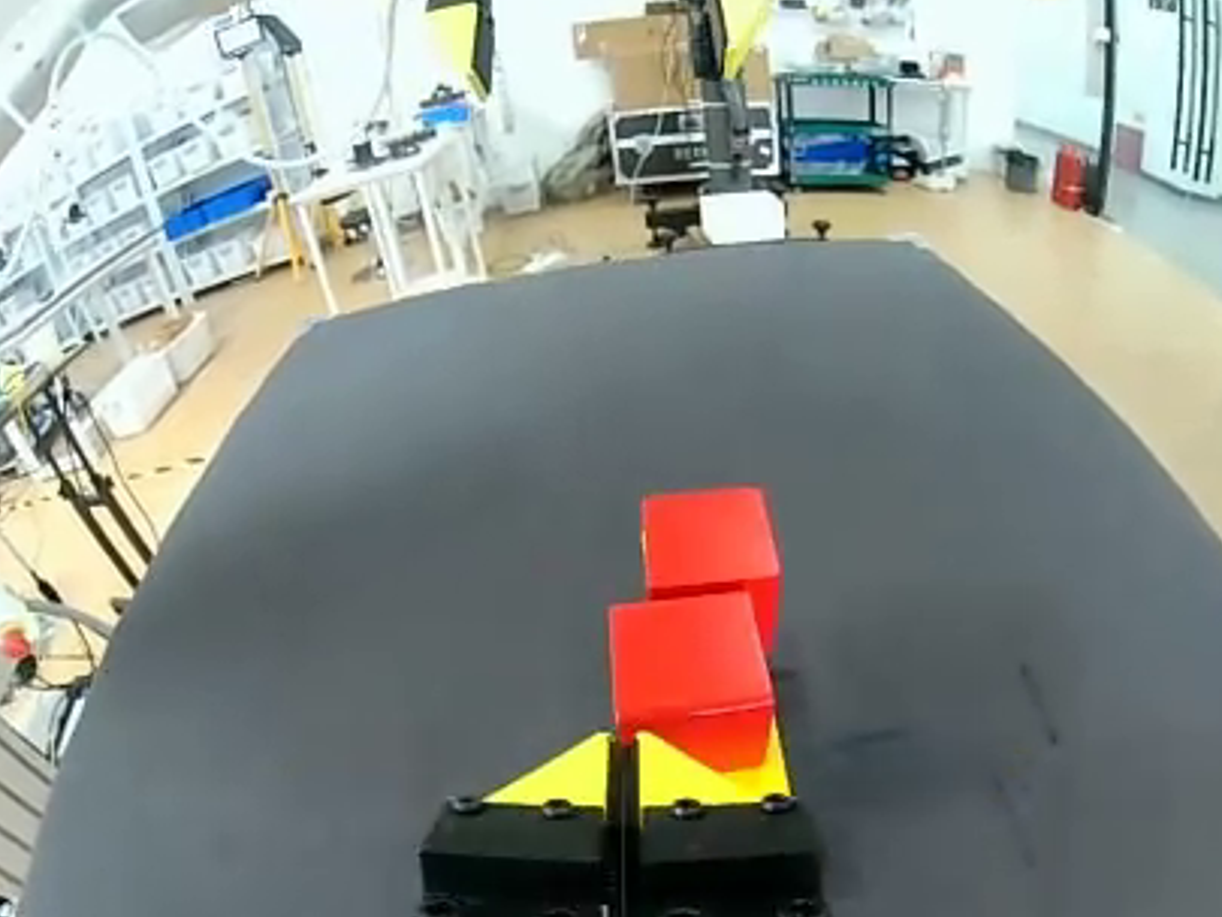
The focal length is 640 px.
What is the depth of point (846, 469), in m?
0.34
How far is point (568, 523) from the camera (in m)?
0.33
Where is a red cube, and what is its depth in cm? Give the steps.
Location: (683, 659)
Edges: (615, 691), (768, 678)
Apparent span = √((768 - 615)² + (691 - 678)²) = 154 px
Actual span ≈ 3.0 cm
Distance = focal length × actual span / apparent span = 640 × 3.0 / 154 = 12.5 cm
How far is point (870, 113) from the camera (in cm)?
339.4
